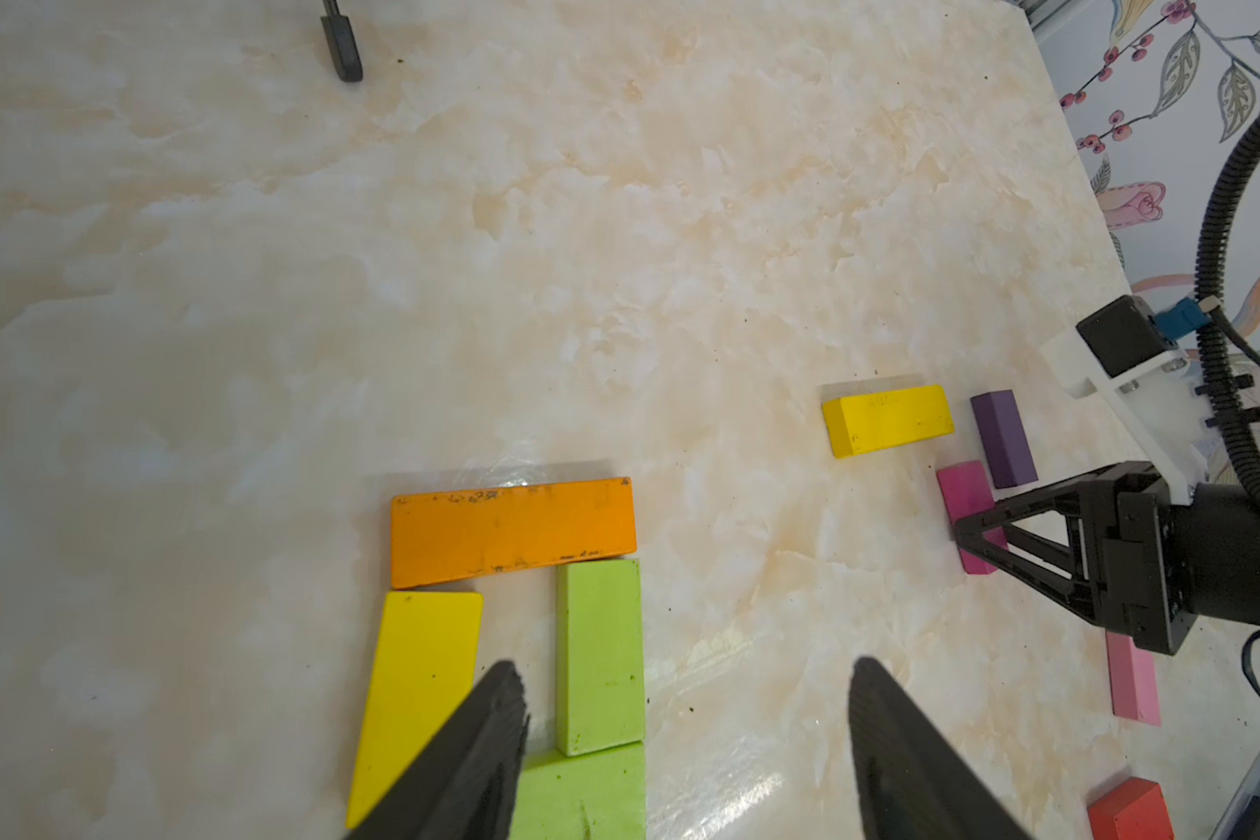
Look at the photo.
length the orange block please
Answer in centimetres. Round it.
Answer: 9
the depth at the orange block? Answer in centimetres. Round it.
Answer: 19
